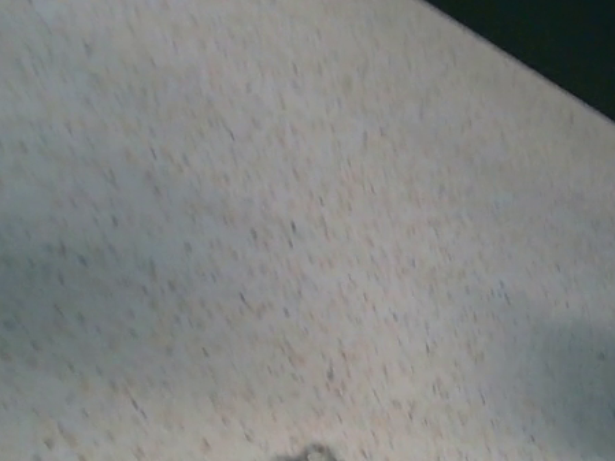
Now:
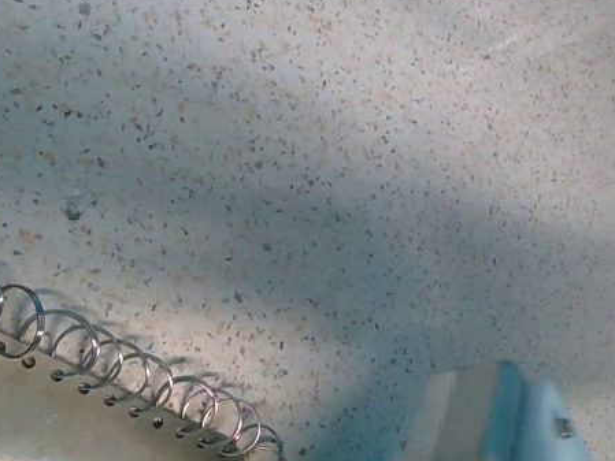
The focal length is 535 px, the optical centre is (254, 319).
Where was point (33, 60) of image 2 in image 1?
[302, 416]
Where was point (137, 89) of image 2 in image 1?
[363, 427]
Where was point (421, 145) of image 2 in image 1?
[561, 439]
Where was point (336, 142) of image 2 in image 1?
[497, 447]
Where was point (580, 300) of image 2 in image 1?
out of view
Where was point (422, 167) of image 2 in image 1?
[565, 458]
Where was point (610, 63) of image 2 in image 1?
out of view
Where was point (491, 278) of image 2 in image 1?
out of view
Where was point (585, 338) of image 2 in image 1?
out of view
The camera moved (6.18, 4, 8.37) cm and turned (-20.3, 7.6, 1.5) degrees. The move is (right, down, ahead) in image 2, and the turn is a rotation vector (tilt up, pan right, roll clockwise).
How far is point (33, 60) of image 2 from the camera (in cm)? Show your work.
In image 1: (302, 416)
Lens distortion: small
Corrected for the turn = (302, 416) rotated by (20.3, -7.6, -1.5) degrees = (230, 224)
Shift in x = 230 − 33 = 197 px
Pixels from centre = 230 − 254 = -24 px
Depth = (focal length × move right − pixels from centre × move ahead) / shift = (535 × 6.18 − (-24) × 8.37) / 197 = (3306.3 − (-200.88)) / 197 = 3507.18 / 197 = 17.8 cm
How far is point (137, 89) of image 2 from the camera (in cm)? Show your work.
In image 1: (363, 427)
Lens distortion: small
Corrected for the turn = (363, 427) rotated by (20.3, -7.6, -1.5) degrees = (290, 233)
Shift in x = 290 − 137 = 153 px
Pixels from centre = 290 − 254 = 36 px
Depth = (focal length × move right − pixels from centre × move ahead) / shift = (535 × 6.18 − 36 × 8.37) / 153 = (3306.3 − 301.32) / 153 = 3004.98 / 153 = 19.6 cm
